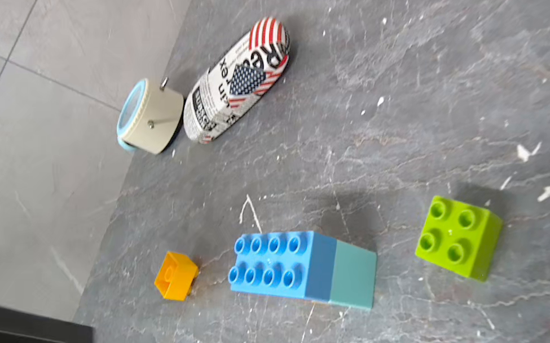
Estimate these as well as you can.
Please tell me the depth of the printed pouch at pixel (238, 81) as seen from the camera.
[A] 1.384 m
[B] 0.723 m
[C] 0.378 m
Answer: [C] 0.378 m
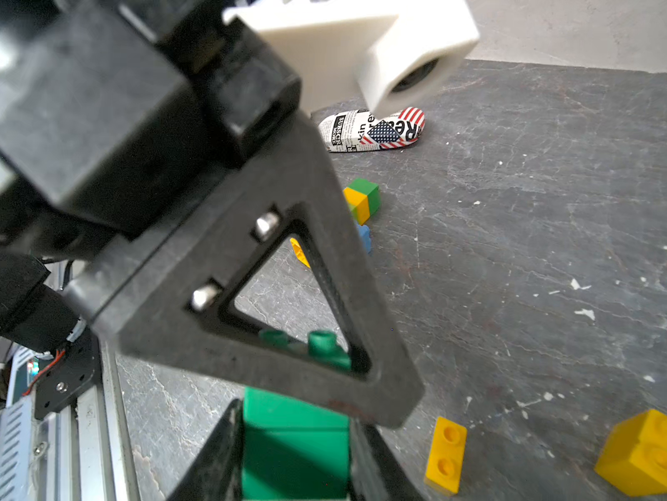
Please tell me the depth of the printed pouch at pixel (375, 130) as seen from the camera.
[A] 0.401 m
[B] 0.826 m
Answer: [A] 0.401 m
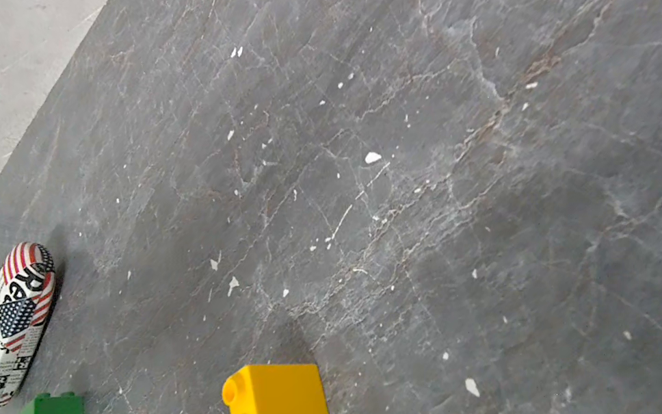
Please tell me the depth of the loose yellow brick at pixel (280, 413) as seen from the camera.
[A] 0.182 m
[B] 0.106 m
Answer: [A] 0.182 m
